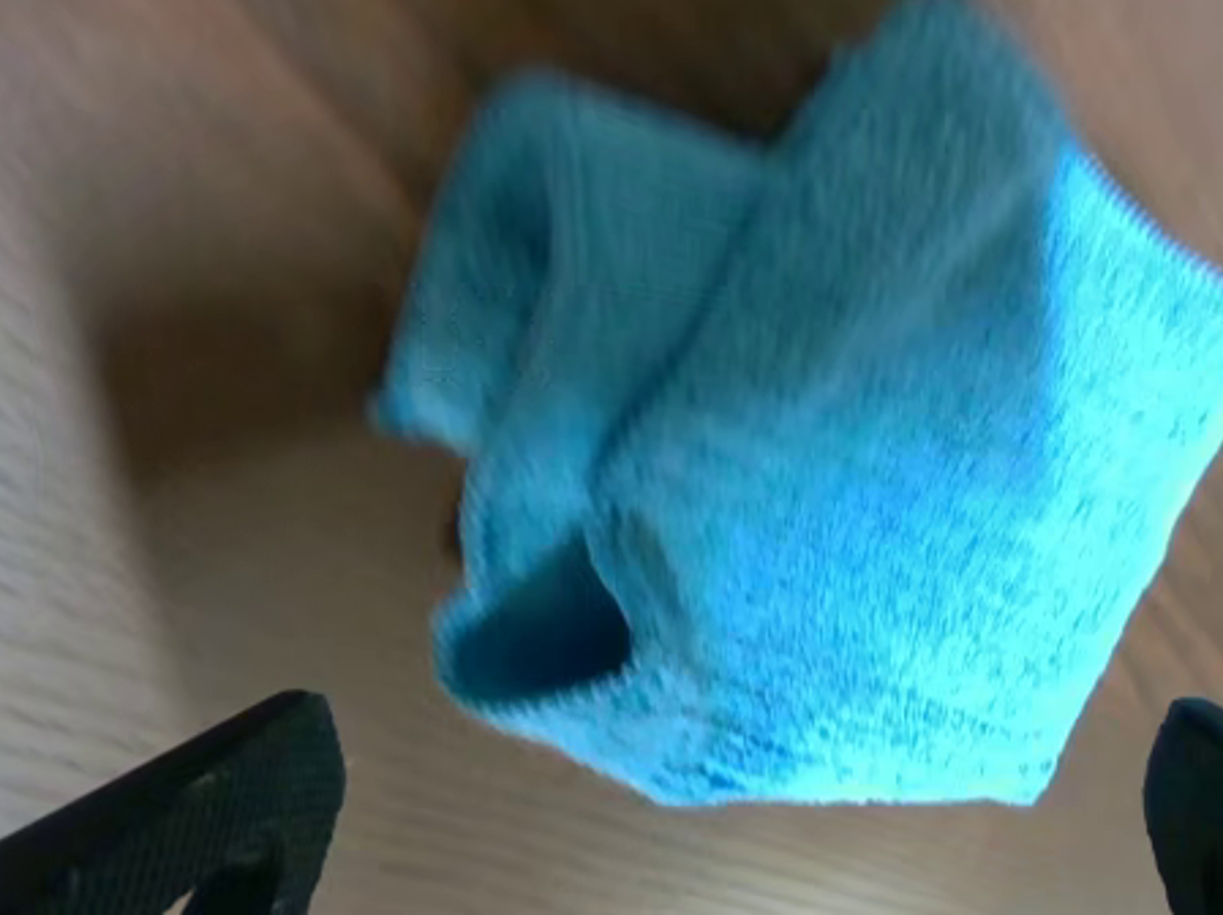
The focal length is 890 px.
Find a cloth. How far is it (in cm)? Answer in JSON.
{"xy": [832, 374], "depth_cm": 13.3}
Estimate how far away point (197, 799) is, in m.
0.072
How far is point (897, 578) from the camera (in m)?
0.154
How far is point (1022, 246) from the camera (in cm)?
14.3
